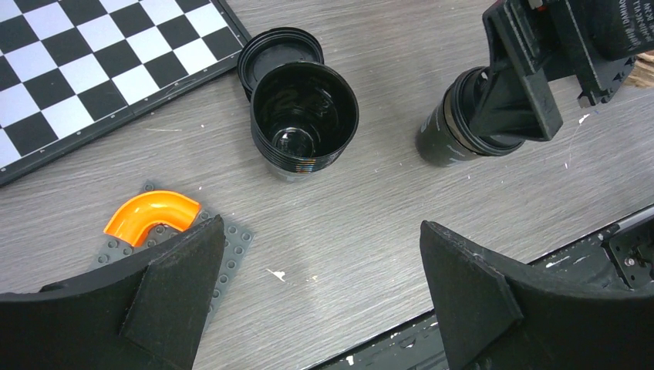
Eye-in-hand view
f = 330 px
### Ranking point column 316, row 21 and the orange arch at pixel column 150, row 216 by distance from the camera, which comes out farther?
My answer is point column 316, row 21.

### Is the cup at pixel column 452, row 131 nearer than 0.57 m to the camera or not? Return a boolean.
True

### Which is the more faraway one, point column 253, row 230 or point column 521, row 233?
Point column 521, row 233 is more distant.

### depth from camera for point column 166, row 224
Roughly is fine.
That's 0.34 m.

### Estimate the camera's range to point column 385, row 237. Roughly is fine.
Point column 385, row 237 sits about 0.39 m away.

